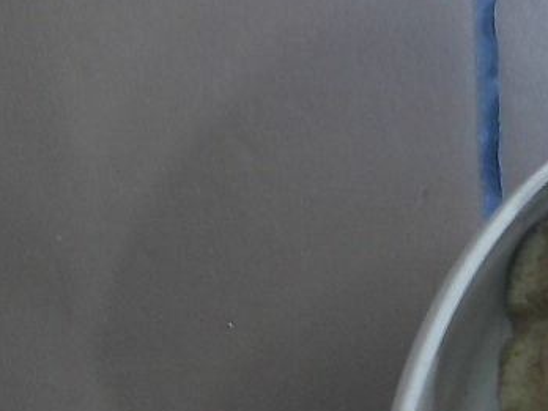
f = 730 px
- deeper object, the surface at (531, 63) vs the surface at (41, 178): The surface at (531, 63)
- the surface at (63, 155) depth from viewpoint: 19.9 cm
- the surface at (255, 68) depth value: 21.8 cm
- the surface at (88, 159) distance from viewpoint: 20.2 cm
